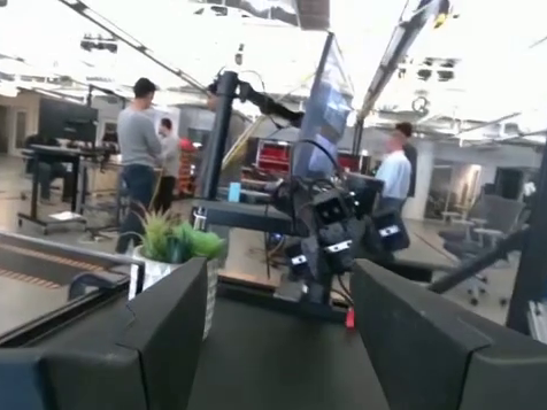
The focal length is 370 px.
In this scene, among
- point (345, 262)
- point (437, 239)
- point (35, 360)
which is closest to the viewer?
point (35, 360)

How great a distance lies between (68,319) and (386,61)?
373.9 centimetres

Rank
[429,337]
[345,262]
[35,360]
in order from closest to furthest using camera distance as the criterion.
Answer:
[35,360], [429,337], [345,262]

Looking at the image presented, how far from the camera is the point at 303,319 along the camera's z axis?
2.289 ft

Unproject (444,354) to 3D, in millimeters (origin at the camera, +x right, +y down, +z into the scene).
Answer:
(29, 25, 65)

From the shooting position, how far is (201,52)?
13.654 ft

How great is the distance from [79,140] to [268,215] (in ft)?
13.21

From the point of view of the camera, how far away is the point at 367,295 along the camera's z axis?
0.09 m

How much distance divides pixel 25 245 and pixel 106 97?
2.03 meters

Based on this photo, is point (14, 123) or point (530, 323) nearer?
point (530, 323)

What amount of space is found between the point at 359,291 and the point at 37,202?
4762 mm

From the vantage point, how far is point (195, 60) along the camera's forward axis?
425.0cm

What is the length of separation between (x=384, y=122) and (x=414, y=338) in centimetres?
445.5

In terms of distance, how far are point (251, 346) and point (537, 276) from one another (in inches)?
19.84

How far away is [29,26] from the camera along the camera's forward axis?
391.4 cm

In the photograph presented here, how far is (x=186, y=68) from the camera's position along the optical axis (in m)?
4.36

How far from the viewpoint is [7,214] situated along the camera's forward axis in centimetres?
421.5

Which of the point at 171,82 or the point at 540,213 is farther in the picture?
the point at 171,82

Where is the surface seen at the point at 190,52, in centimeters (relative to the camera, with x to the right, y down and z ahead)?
(-95.5, -174.4, 419.4)

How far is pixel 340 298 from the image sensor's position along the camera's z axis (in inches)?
29.26

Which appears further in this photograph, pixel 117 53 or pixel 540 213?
pixel 117 53

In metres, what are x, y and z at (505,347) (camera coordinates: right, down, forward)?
(0.037, 0.023, 0.061)

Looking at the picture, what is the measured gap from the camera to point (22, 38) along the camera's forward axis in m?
4.05
